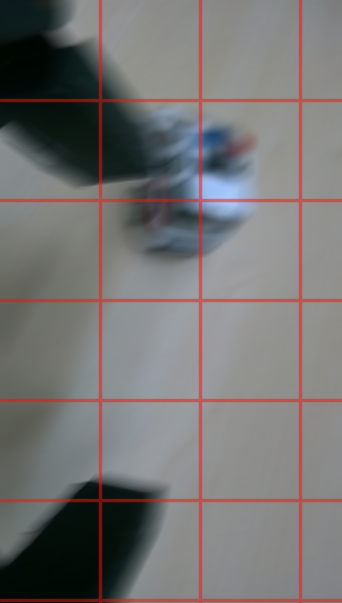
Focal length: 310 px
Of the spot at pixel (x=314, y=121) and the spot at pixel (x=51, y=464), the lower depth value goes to the spot at pixel (x=51, y=464).
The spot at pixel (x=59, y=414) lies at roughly 0.119 m from the camera.
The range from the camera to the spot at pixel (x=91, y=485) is 0.083 m.
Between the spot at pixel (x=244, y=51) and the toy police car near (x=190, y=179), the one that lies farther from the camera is the spot at pixel (x=244, y=51).
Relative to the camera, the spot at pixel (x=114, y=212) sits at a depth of 0.137 m.
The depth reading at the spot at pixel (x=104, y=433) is 0.128 m.
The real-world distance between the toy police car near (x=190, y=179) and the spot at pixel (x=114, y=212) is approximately 0.039 m.
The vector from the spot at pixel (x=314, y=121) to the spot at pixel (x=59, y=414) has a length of 0.241 m.
